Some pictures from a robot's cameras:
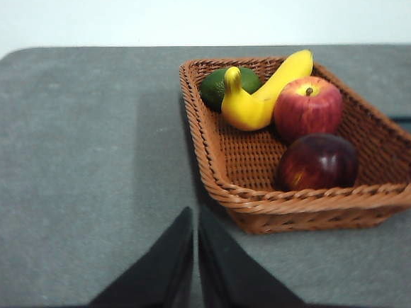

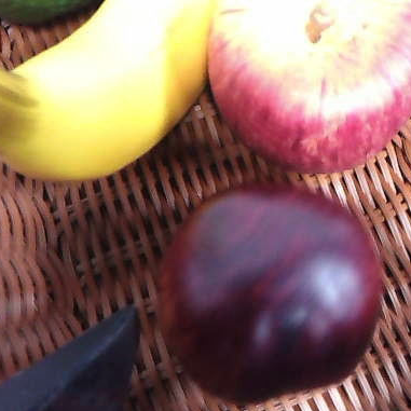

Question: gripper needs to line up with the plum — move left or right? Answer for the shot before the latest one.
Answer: right

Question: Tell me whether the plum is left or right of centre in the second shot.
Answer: right

